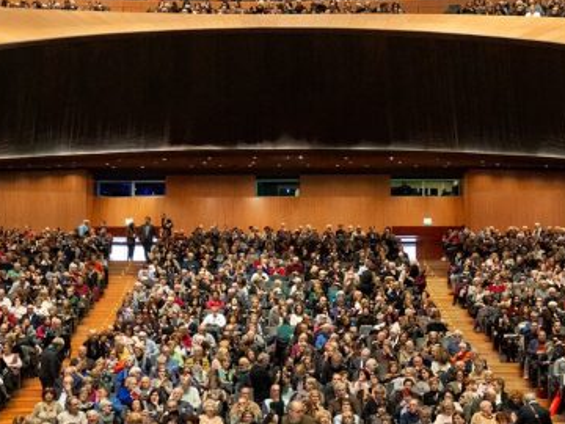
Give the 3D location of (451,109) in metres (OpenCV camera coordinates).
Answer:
(3.61, -2.21, 22.01)

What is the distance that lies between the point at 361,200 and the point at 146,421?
57.7 ft

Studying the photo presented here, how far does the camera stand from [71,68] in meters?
21.0

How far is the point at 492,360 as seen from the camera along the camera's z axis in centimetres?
1512

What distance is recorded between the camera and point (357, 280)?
1586 cm

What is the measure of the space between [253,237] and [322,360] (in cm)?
837

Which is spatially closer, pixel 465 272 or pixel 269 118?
pixel 465 272

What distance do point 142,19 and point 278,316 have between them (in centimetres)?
949

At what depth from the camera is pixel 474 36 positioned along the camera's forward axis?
20.2m

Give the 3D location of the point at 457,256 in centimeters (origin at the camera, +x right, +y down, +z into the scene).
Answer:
(341, 87, 2014)

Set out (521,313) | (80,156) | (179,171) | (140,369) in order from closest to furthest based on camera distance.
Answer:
1. (140,369)
2. (521,313)
3. (80,156)
4. (179,171)

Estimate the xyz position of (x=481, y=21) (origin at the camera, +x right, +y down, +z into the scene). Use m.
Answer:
(4.04, -3.90, 20.96)

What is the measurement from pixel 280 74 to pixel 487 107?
442 cm

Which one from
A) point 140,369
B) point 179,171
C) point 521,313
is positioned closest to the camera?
point 140,369

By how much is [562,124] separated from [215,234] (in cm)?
753

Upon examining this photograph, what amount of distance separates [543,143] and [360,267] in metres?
6.51

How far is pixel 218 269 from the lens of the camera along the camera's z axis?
1741cm

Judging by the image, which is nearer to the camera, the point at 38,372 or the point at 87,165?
the point at 38,372

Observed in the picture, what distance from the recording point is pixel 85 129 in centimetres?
2203

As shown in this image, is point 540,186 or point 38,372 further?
point 540,186

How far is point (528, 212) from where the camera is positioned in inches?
998

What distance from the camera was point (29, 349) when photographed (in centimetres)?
1356

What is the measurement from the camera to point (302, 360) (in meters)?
11.3
